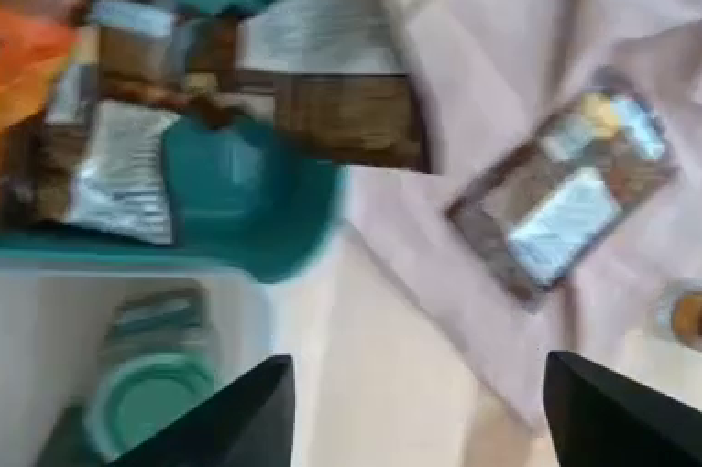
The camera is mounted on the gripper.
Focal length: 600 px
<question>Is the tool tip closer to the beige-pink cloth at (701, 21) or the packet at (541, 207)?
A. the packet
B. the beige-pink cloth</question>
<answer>A. the packet</answer>
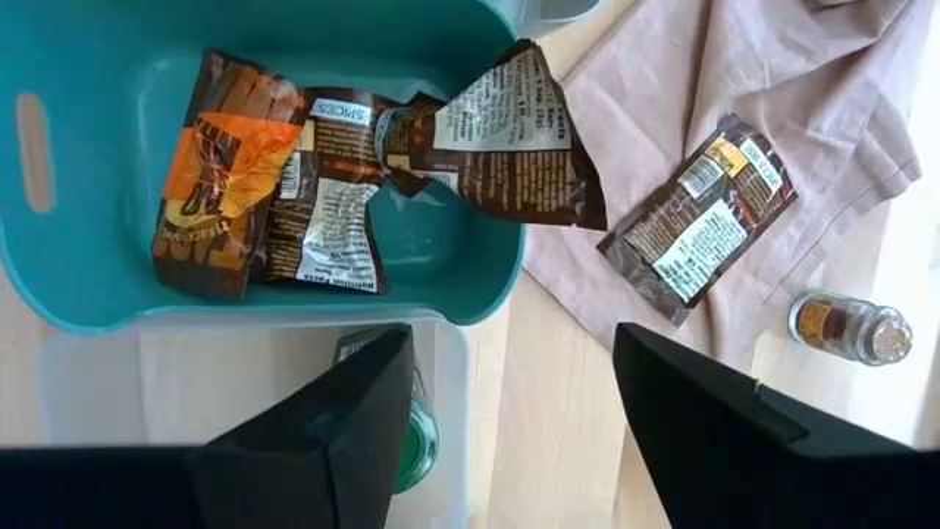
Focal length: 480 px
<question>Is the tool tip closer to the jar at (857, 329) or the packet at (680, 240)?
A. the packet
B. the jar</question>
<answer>A. the packet</answer>
